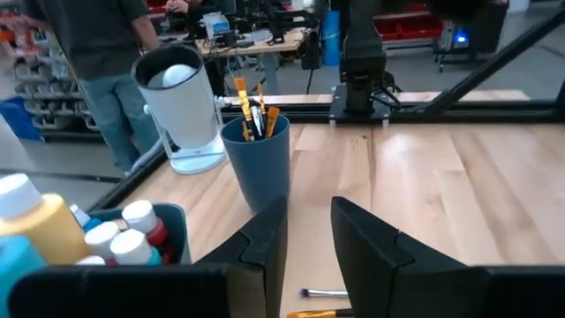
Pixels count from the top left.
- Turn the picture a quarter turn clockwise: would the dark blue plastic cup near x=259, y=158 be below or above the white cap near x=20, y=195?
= below
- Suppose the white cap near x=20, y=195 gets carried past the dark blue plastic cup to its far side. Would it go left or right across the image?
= right
